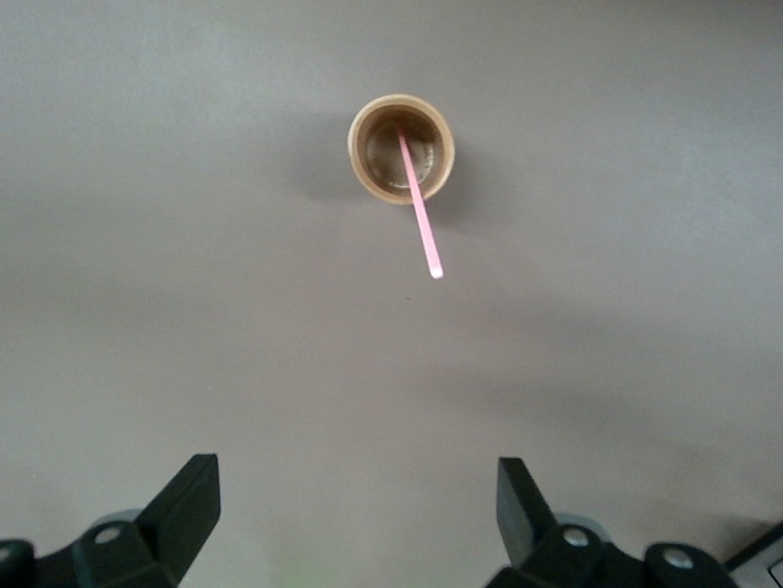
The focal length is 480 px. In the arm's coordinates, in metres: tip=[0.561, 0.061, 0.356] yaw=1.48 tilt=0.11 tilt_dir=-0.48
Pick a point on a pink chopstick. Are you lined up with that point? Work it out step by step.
Pink chopstick: at (433, 260)
Where the gripper would land: (395, 279)
Gap right in the image ≈ 0.032 m
Gap up in the image ≈ 0.048 m
Image right, in the arm's axes = (cos(yaw), sin(yaw)) = (cos(1.48), sin(1.48)) = (0.091, 0.996)
Image up, in the arm's axes = (-sin(yaw), cos(yaw)) = (-0.996, 0.091)
Move = gap right × image right + gap up × image up = 0.032 × (0.091, 0.996) + 0.048 × (-0.996, 0.091) = (-0.045, 0.036) m
Goal = tip + move = (0.561, 0.061) + (-0.045, 0.036) = (0.516, 0.097) m
Length of the move = √((-0.045)² + 0.036²) = 0.058 m
Lined up (within 0.02 m)? 0.058 ≥ 0.02, so no
